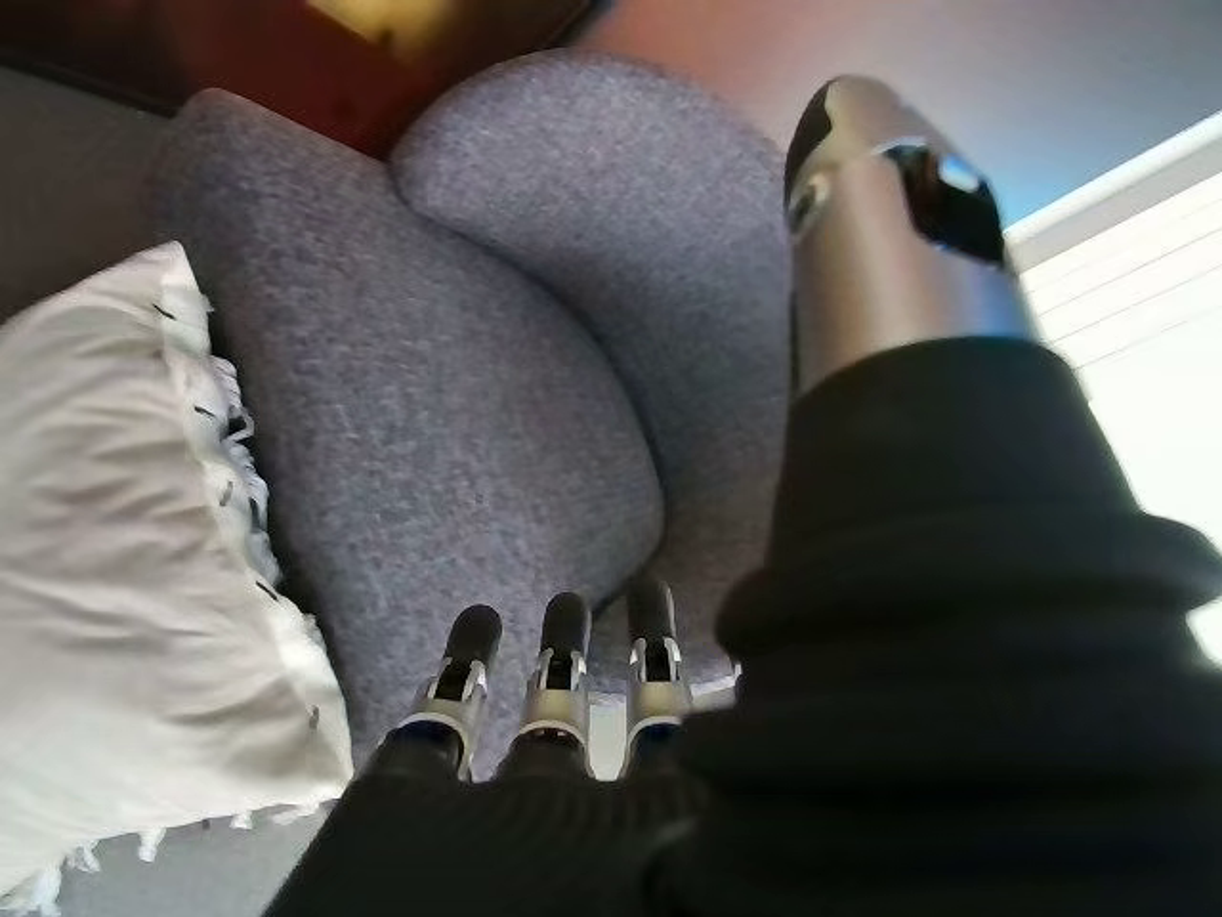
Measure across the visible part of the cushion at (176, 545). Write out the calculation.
Real span ~ 38.4 cm
Endpoints: (176, 243), (176, 826)
Apparent span = 826 - 243 = 583 px
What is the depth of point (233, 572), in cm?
36.9
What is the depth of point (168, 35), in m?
0.842
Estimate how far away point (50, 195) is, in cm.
74.5
